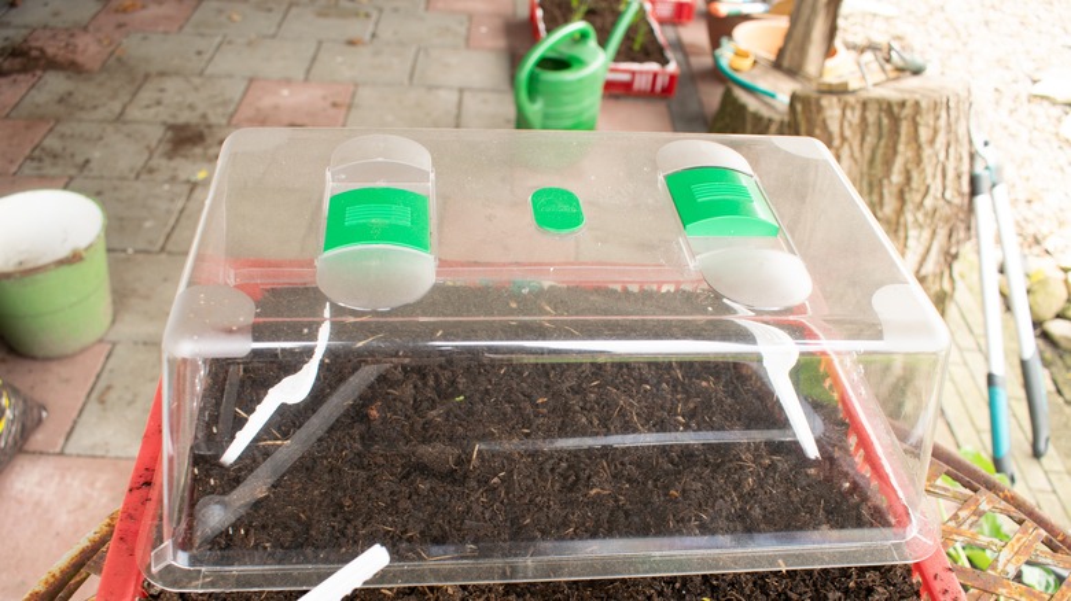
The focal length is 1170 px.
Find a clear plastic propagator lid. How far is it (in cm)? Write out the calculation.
Location: (537, 365)
Edge pixels: (169, 365), (943, 360)
Apparent span = √((943 - 169)² + (365 - 360)²) = 774 px
Real span ≈ 60.2 cm
Distance from the camera = focal length × real span / apparent span = 1170 × 60.2 / 774 = 91.0 cm
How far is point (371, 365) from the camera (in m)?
0.899
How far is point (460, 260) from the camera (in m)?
0.939
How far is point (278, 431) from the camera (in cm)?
89.1
